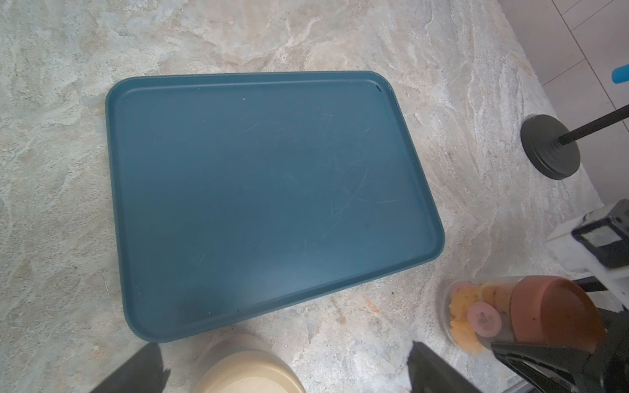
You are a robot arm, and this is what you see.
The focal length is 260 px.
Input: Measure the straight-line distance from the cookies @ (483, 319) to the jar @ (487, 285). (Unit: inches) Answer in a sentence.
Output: Measured point to point, the cookies @ (483, 319) and the jar @ (487, 285) are 1.4 in apart.
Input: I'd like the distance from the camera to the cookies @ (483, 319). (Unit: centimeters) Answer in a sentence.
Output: The distance between the lens and the cookies @ (483, 319) is 29.4 cm.
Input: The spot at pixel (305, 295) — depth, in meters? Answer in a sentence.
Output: From the viewpoint of this photo, the spot at pixel (305, 295) is 0.274 m away.
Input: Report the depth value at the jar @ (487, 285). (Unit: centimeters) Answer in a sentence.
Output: The distance from the camera to the jar @ (487, 285) is 30.5 cm.
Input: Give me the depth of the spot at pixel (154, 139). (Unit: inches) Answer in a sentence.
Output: In this image, the depth of the spot at pixel (154, 139) is roughly 10.3 in.
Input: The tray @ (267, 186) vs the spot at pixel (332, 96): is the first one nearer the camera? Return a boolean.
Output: true
